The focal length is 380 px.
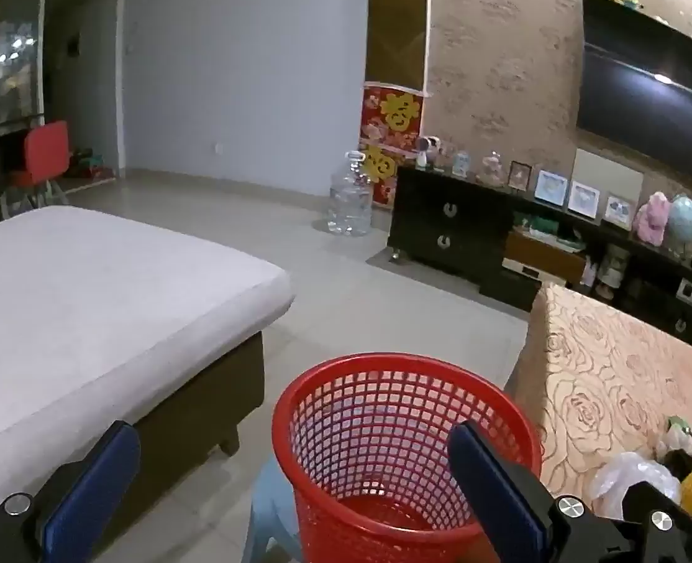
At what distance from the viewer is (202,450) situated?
55.6cm

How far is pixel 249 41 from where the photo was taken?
2112 millimetres

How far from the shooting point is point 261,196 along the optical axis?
2503 millimetres

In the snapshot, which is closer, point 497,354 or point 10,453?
point 10,453

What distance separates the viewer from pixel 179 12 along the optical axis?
2222 mm

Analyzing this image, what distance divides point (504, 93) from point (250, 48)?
1.575 m

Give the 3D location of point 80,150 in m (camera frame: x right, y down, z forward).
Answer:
(-2.794, -1.518, 3.281)

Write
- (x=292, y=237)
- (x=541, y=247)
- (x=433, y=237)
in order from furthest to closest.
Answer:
(x=292, y=237)
(x=433, y=237)
(x=541, y=247)

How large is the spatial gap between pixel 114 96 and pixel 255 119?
5.663 feet

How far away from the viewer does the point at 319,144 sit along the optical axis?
219.8 cm

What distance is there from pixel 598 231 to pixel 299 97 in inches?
69.25

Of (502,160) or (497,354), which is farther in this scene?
(502,160)

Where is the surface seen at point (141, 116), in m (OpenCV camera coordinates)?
(-1.698, -1.493, 2.785)

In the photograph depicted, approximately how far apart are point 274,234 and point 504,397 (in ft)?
5.654

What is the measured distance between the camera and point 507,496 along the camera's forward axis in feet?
0.245

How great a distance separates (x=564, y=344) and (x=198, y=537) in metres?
0.716

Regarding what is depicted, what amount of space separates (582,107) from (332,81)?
134.3cm

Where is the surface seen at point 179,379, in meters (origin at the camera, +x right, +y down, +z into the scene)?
(-0.198, 0.116, 0.419)

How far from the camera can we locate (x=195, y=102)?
248.6cm

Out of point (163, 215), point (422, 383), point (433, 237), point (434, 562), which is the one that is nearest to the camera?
point (434, 562)

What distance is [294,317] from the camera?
126.8 cm

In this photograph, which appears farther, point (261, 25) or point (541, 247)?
point (261, 25)

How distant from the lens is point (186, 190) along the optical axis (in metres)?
2.631
